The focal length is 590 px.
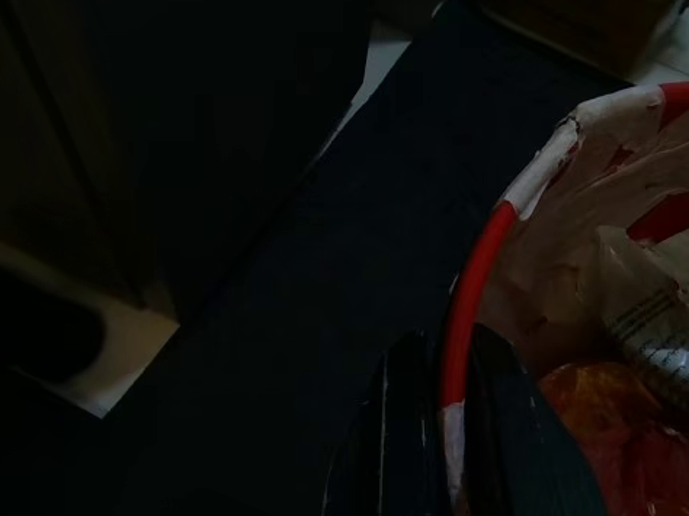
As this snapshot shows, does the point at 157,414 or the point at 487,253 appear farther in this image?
the point at 157,414

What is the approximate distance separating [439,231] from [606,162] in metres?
0.783

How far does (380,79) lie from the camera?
1.011 m

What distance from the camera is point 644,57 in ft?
3.599

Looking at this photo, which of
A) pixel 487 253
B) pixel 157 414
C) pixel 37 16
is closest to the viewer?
pixel 487 253

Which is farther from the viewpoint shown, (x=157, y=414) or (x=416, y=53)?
(x=416, y=53)

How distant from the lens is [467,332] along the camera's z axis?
0.274 ft

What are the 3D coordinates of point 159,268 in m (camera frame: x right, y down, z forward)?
(-0.193, 0.011, 0.630)

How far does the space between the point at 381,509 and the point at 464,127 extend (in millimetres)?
971

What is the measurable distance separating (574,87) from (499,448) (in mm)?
1136

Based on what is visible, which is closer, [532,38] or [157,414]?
[157,414]

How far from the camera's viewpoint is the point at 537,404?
7.7 centimetres

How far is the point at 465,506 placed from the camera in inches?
2.87

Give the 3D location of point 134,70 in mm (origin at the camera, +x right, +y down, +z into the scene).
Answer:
(-153, -138, 441)

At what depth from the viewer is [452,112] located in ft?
3.279

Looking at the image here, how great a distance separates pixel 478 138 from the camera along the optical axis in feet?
3.201

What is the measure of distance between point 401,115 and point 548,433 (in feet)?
3.114

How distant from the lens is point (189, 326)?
0.770m

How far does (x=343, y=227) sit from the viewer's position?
867 mm

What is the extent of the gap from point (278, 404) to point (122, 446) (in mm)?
179

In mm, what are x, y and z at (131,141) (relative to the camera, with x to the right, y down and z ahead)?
(-167, -92, 475)

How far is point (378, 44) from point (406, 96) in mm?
124

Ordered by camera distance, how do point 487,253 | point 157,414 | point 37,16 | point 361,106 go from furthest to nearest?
point 361,106 > point 157,414 > point 37,16 > point 487,253
